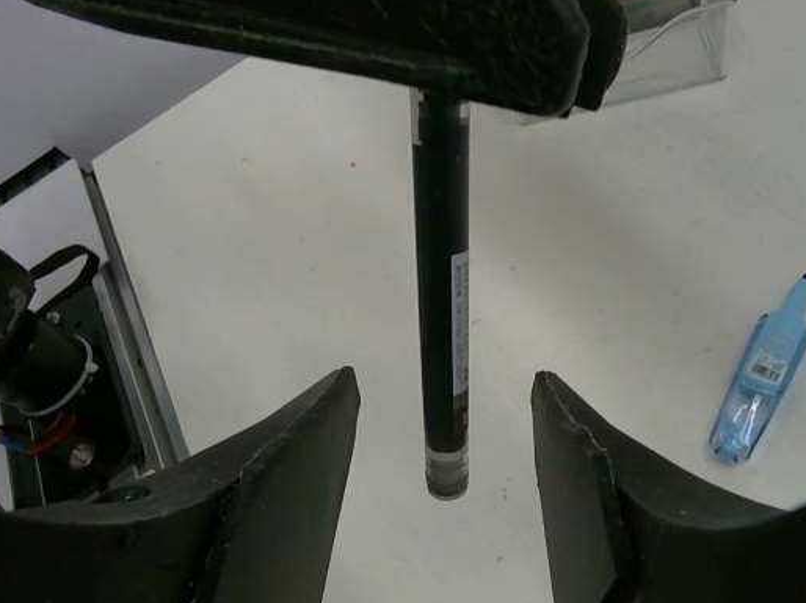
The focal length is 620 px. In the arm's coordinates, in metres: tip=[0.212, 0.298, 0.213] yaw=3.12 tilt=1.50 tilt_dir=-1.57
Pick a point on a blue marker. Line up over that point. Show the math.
Blue marker: pixel (780, 339)
Spot straight below the gripper: (566, 567)
Gap right in the image ≈ 0.122 m
Gap up in the image ≈ 0.101 m
Image right, in the arm's axes = (cos(yaw), sin(yaw)) = (cos(3.12), sin(3.12)) = (-1.000, 0.022)
Image up, in the arm's axes = (-sin(yaw), cos(yaw)) = (-0.022, -1.000)
Move = gap right * image right + gap up * image up = 0.122 * (-1.000, 0.022) + 0.101 * (-0.022, -1.000) = (-0.124, -0.098) m
Target = tip + move = (0.212, 0.298) + (-0.124, -0.098) = (0.088, 0.200) m
Distance to move = sqrt((-0.124)^2 + (-0.098)^2) = 0.158 m
Lined up before the move (within 0.02 m)? 0.158 >= 0.02, so no
